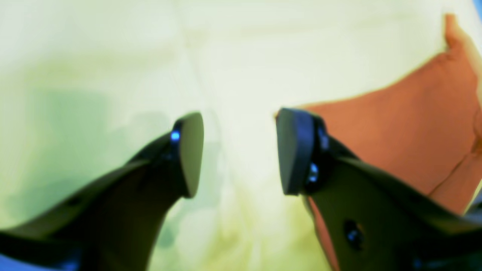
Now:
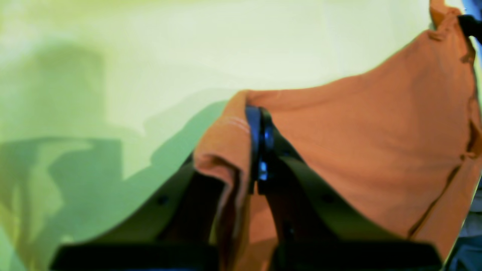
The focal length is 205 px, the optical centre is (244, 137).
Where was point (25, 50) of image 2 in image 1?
[205, 54]
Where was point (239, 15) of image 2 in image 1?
[293, 36]
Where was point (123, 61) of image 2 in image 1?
[240, 59]
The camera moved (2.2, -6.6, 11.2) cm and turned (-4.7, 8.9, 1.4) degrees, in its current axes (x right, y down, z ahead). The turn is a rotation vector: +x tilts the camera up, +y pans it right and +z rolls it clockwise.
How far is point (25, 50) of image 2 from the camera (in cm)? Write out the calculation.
Same point in image 1: (205, 54)
Lens distortion: too large to triangulate
Depth ~ 8.9 cm
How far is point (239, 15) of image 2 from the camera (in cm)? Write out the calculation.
Same point in image 1: (293, 36)
Lens distortion: small
Corrected for the turn = (293, 36) rotated by (4.7, -8.9, -1.4) degrees = (259, 16)
Shift in x = 259 - 239 = 20 px
Pixels from centre = 259 - 244 = 15 px
Depth = (focal length * move right - pixels from centre * move ahead) / shift = (205 * 2.2 - 15 * 11.2) / 20 = (451 - 168) / 20 = 283 / 20 = 14.2 cm
